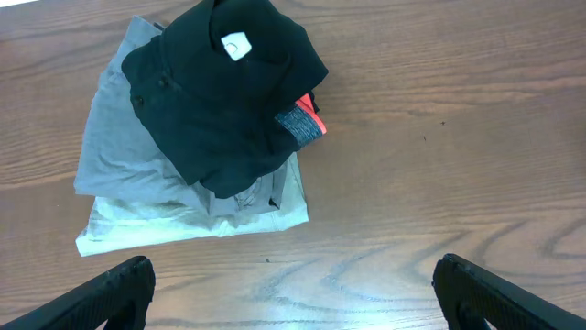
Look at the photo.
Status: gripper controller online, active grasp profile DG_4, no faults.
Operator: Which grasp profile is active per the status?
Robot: The active grasp profile is DG_4.
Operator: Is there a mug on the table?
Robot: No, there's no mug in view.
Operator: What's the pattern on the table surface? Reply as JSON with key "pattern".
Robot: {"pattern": "wood grain"}
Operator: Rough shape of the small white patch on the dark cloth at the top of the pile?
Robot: Small rounded rectangle
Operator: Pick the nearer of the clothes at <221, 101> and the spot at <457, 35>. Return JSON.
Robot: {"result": "clothes at <221, 101>"}
